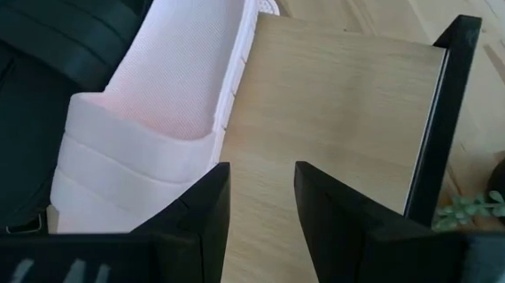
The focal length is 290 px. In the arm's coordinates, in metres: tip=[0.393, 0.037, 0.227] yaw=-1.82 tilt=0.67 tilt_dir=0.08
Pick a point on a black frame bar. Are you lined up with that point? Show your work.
Black frame bar: pixel (458, 38)
Where the gripper would land if lowered straight down: (287, 185)
Offset right in the image: about 0.100 m
Offset up in the image: about 0.076 m
Image right, in the arm's axes = (cos(yaw), sin(yaw)) = (cos(-1.82), sin(-1.82)) = (-0.247, -0.969)
Image up, in the arm's axes = (-sin(yaw), cos(yaw)) = (0.969, -0.247)
Move = offset right * image right + offset up * image up = 0.100 * (-0.247, -0.969) + 0.076 * (0.969, -0.247) = (0.049, -0.116) m
Target = tip + move = (0.393, 0.037) + (0.049, -0.116) = (0.442, -0.079) m
Distance to move = sqrt(0.049^2 + (-0.116)^2) = 0.126 m
Lined up (within 0.02 m)? 0.126 >= 0.02, so no
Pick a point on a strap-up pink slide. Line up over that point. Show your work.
Strap-up pink slide: pixel (143, 141)
Where the gripper would land if lowered straight down: (287, 185)
Offset right in the image: about -0.068 m
Offset up in the image: about 0.021 m
Image right, in the arm's axes = (cos(yaw), sin(yaw)) = (cos(-1.82), sin(-1.82)) = (-0.247, -0.969)
Image up, in the arm's axes = (-sin(yaw), cos(yaw)) = (0.969, -0.247)
Move = offset right * image right + offset up * image up = -0.068 * (-0.247, -0.969) + 0.021 * (0.969, -0.247) = (0.037, 0.061) m
Target = tip + move = (0.393, 0.037) + (0.037, 0.061) = (0.430, 0.098) m
Distance to move = sqrt(0.037^2 + 0.061^2) = 0.071 m
Lined up to begin with (within 0.02 m)? 0.071 >= 0.02, so no
